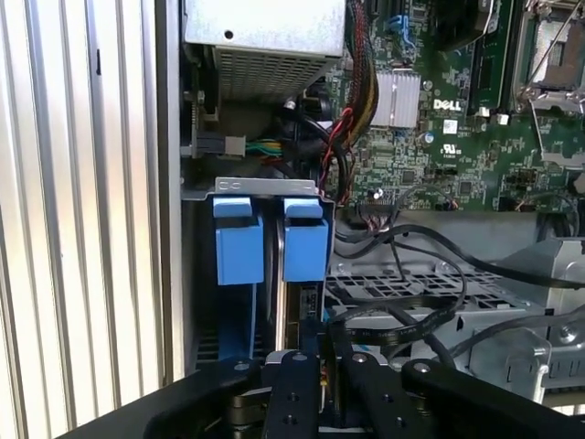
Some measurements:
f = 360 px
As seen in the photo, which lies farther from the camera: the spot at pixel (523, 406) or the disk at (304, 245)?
disk at (304, 245)
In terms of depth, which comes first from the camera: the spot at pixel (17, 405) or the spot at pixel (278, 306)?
spot at pixel (278, 306)
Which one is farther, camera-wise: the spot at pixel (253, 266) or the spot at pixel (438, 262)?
spot at pixel (438, 262)
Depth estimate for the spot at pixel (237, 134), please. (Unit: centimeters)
28.1
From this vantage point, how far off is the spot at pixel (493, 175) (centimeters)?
33.4
